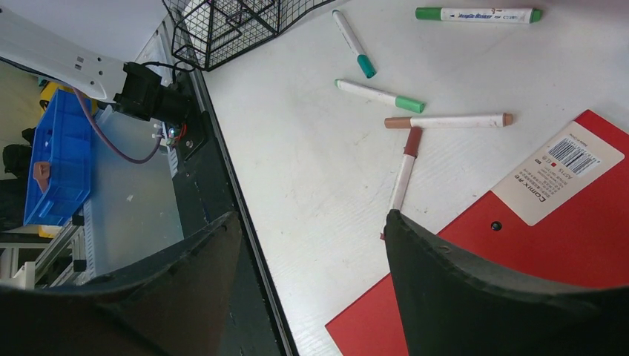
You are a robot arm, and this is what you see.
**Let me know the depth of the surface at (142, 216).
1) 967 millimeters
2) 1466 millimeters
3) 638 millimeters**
3)

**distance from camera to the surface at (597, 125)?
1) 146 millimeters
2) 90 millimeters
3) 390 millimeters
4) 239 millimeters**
4)

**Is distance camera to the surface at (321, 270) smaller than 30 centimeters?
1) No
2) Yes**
1)

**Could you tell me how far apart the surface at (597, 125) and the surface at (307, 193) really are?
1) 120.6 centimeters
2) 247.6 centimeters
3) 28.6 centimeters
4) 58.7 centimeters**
3)

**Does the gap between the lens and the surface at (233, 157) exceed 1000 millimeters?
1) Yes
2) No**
2)

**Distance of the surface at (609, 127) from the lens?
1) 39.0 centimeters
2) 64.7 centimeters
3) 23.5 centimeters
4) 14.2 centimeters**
3)

